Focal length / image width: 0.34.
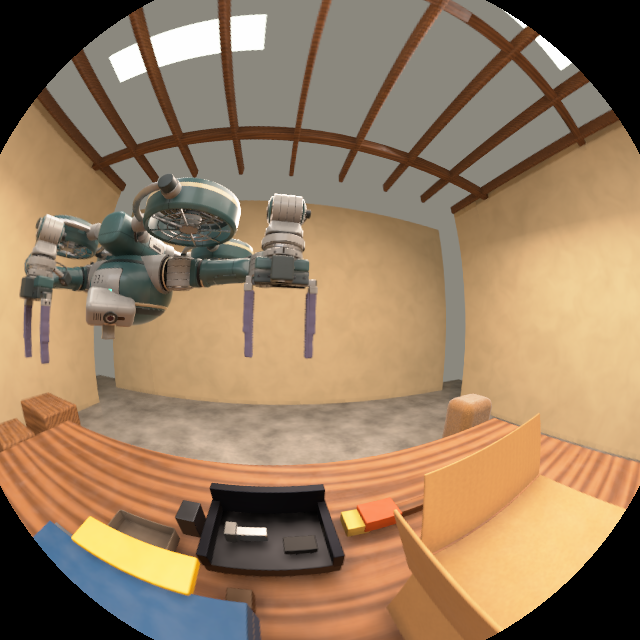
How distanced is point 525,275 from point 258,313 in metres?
3.822

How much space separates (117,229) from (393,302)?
12.362ft

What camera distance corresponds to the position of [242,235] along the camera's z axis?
3.205 m

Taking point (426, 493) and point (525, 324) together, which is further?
point (525, 324)

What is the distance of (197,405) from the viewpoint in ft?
9.023

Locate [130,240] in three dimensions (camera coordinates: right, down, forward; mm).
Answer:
(-501, -210, 392)

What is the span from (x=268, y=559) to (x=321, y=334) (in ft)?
10.538

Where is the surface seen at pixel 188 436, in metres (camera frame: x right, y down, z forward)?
(-1.425, 1.262, 1.816)

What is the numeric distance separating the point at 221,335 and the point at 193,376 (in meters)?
0.838

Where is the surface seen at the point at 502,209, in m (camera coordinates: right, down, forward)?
(2.587, -1.566, 2.019)

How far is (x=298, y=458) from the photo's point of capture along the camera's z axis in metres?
1.729

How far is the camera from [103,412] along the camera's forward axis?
164.7cm

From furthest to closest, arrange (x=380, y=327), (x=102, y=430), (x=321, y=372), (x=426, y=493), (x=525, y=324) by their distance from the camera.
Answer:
(x=380, y=327) > (x=321, y=372) > (x=525, y=324) > (x=102, y=430) > (x=426, y=493)

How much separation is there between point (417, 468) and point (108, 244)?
1.060 meters

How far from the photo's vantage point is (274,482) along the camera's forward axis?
1.496ft

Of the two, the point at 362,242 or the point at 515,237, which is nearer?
the point at 515,237

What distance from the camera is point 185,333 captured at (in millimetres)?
2978

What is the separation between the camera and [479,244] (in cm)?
258.5

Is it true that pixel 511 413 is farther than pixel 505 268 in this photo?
No

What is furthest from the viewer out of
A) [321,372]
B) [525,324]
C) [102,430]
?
[321,372]

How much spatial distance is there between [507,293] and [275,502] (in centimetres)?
327.0

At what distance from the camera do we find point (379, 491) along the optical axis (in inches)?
16.43

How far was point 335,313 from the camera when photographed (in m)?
3.445
